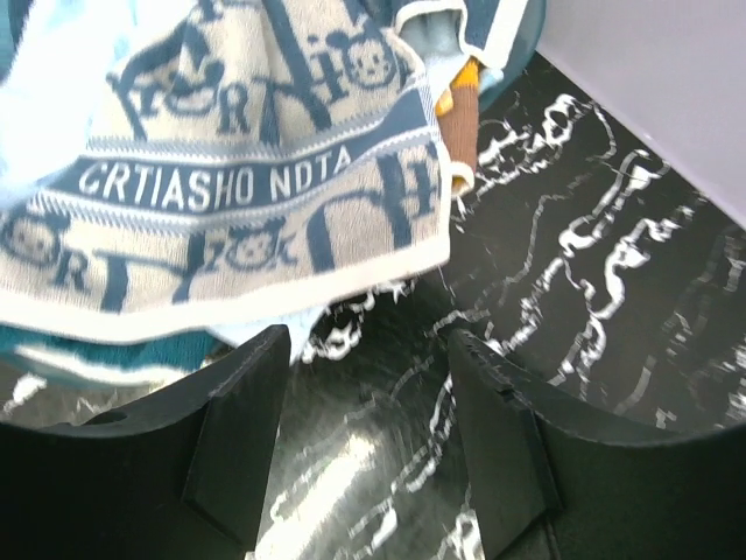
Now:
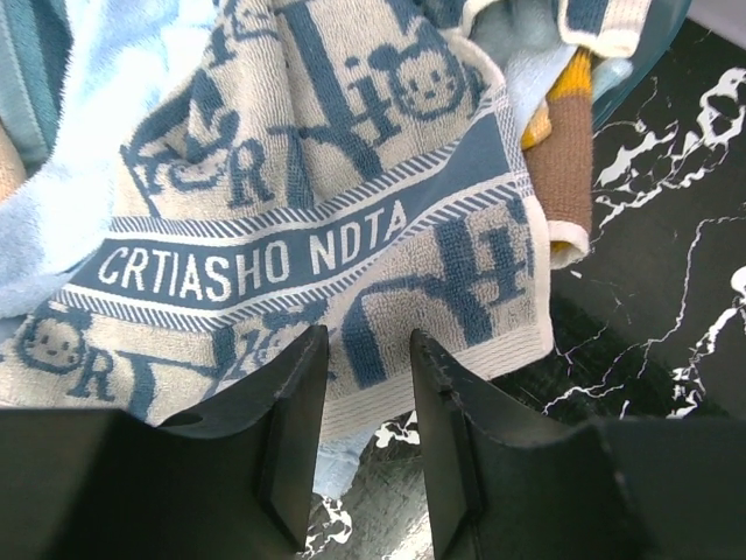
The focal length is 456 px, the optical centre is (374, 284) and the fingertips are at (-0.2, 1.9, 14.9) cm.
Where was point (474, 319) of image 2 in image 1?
[401, 227]
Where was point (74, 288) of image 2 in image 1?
[52, 195]
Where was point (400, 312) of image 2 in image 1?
[350, 217]
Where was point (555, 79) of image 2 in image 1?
[455, 75]
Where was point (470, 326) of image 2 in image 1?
[398, 232]
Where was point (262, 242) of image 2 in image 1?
[236, 168]
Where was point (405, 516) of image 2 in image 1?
[323, 415]
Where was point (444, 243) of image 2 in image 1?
[383, 168]
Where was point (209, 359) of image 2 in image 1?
[183, 260]
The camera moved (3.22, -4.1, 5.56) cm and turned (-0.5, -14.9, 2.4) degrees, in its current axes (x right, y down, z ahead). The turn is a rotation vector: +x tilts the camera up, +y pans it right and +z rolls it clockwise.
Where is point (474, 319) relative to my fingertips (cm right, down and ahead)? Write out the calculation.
In image 1: (401, 227)
Lens distortion: small
Corrected for the turn = (401, 227) rotated by (0.5, 14.9, -2.4) degrees = (522, 216)
Disparity in y = 216 − 319 = -103 px
Pixels from centre = 216 − 284 = -68 px
Depth = (focal length × move down − pixels from centre × move ahead) ÷ disparity = (456 × (-4.1) − (-68) × 5.56) ÷ (-103) = (-1869.6 − (-378.08)) ÷ (-103) = -1491.52 ÷ (-103) = 14.5 cm
Right of the camera = (x − centre x) × depth ÷ focal length = (474 − 374) × 14.5 ÷ 456 = 3.2 cm
Down from the camera = (y − centre y) × depth ÷ focal length = (319 − 284) × 14.5 ÷ 456 = 1.1 cm
Offset = (right, down, depth) − fingertips = (3.2, 1.1, 14.5) − (-0.2, 1.9, 14.9) = (3.4, -0.8, -0.4) cm
Between the fingers? maybe
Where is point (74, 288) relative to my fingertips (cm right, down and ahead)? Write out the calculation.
In image 1: (52, 195)
Lens distortion: small
Corrected for the turn = (52, 195) rotated by (0.5, 14.9, -2.4) degrees = (202, 212)
Disparity in x = 202 − 74 = 128 px
Pixels from centre = 202 − 374 = -172 px
Depth = (focal length × move right − pixels from centre × move ahead) ÷ disparity = (456 × 3.22 − (-172) × 5.56) ÷ 128 = (1468.32 − (-956.32)) ÷ 128 = 2424.64 ÷ 128 = 18.9 cm
Right of the camera ≈ -12.6 cm
Down from the camera ≈ 0.2 cm
Offset = (right, down, depth) − fingertips = (-12.6, 0.2, 18.9) − (-0.2, 1.9, 14.9) = (-12.4, -1.7, 4.0) cm
Between the fingers? no
